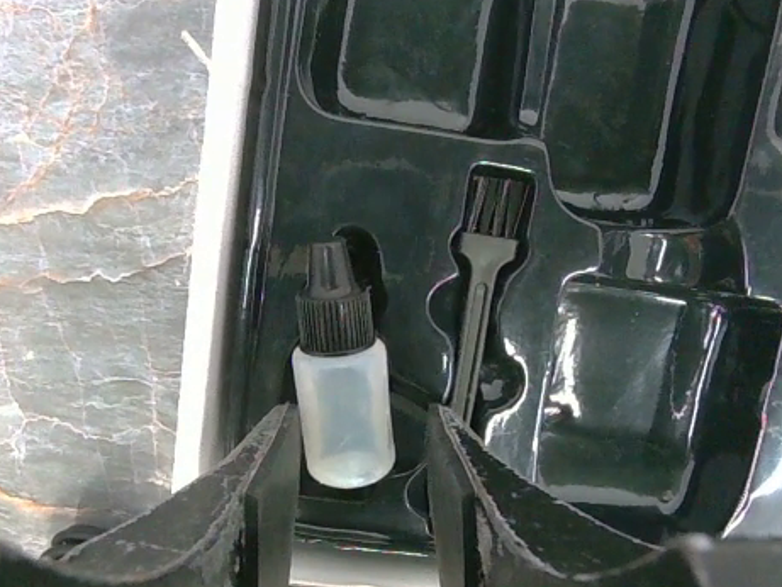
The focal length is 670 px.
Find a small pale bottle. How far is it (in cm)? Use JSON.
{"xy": [338, 360], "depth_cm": 14.6}
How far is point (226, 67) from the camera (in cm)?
13.2
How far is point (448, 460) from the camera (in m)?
0.12
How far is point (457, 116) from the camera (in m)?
0.18
